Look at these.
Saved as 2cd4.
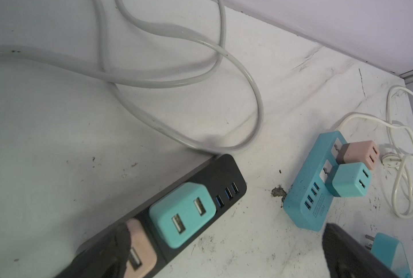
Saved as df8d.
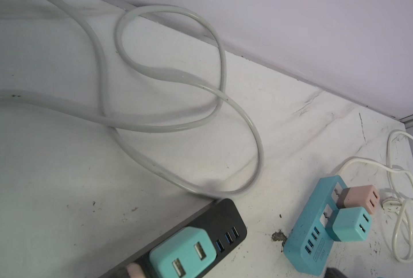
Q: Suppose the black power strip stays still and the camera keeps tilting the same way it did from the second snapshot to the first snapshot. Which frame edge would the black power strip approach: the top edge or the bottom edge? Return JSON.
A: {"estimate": "the top edge"}
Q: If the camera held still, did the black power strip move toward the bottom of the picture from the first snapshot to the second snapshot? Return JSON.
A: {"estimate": "yes"}
